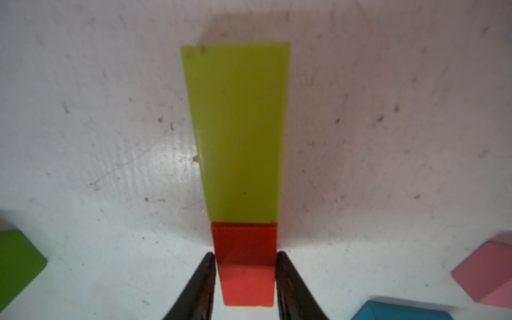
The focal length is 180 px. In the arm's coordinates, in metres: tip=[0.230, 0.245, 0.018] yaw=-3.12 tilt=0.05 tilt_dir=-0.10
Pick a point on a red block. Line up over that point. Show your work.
Red block: pixel (246, 286)
Going straight down, the gripper lands at: (249, 261)
Gap right in the picture ≈ -0.001 m
Gap up in the picture ≈ -0.011 m
Picture right, in the arm's axes = (cos(yaw), sin(yaw)) = (cos(-3.12), sin(-3.12)) = (-1.000, -0.022)
Picture up, in the arm's axes = (-sin(yaw), cos(yaw)) = (0.022, -1.000)
Move = gap right * picture right + gap up * picture up = -0.001 * (-1.000, -0.022) + (-0.011) * (0.022, -1.000) = (0.001, 0.011) m
New position = tip + move = (0.230, 0.245) + (0.001, 0.011) = (0.231, 0.256) m
Length of the move = sqrt(0.001^2 + 0.011^2) = 0.011 m
Already lined up (within 0.02 m)? 0.011 < 0.02, so yes
